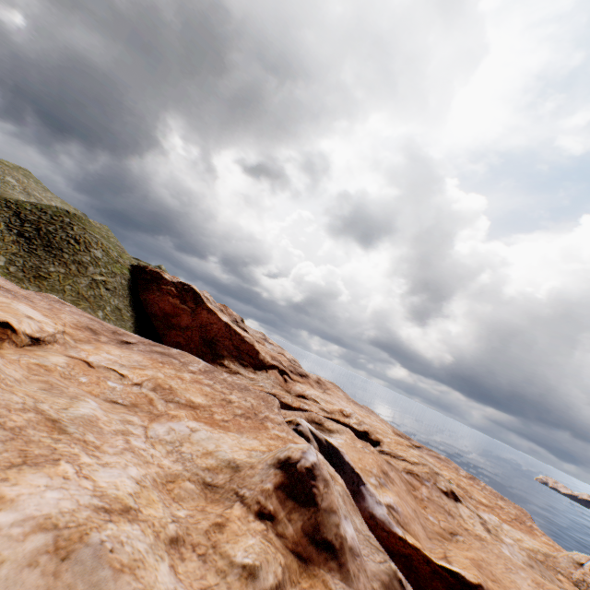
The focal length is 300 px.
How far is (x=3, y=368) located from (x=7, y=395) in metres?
3.64

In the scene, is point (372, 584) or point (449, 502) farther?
point (449, 502)

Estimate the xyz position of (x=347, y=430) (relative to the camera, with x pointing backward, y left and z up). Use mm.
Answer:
(-27125, -4789, -12503)

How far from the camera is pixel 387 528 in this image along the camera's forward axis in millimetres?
18203

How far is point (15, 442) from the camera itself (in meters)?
9.63

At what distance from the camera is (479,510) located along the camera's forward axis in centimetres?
3894

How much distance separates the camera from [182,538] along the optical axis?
9.77 metres

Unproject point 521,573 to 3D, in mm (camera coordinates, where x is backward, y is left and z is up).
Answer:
(-22000, -16878, -20797)

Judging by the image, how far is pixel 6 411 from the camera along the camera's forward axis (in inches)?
408

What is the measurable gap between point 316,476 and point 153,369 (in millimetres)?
14974

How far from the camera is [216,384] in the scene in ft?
79.8

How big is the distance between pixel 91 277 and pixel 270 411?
27485mm

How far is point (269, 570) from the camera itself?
1011 centimetres

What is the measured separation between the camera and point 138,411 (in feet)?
55.3

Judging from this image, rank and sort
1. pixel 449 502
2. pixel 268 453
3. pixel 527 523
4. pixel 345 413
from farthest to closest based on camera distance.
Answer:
1. pixel 527 523
2. pixel 345 413
3. pixel 449 502
4. pixel 268 453

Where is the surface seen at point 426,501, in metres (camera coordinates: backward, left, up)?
(-26.20, -11.67, -18.38)

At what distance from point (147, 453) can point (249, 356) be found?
98.5 ft

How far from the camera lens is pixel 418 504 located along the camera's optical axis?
2538 cm

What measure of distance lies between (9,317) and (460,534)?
118 feet

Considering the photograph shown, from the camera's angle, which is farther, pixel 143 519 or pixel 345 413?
pixel 345 413

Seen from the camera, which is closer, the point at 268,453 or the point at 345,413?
the point at 268,453

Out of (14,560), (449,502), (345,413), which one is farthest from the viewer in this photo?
(345,413)

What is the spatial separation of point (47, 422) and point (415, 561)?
2081 centimetres
